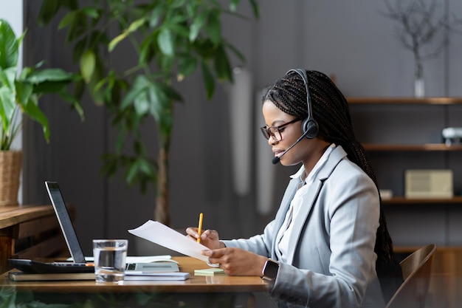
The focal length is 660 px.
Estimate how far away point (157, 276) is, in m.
1.647
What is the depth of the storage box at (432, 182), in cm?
487.5
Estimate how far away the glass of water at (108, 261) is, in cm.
158.6
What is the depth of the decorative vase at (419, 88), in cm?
500.4
